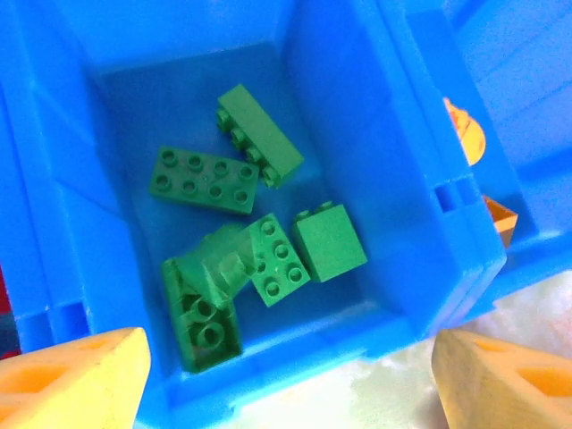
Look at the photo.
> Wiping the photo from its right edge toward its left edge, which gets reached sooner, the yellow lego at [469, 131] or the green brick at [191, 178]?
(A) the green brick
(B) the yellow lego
(B) the yellow lego
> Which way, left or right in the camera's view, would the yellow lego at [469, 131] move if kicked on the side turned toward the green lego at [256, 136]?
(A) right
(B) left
(A) right
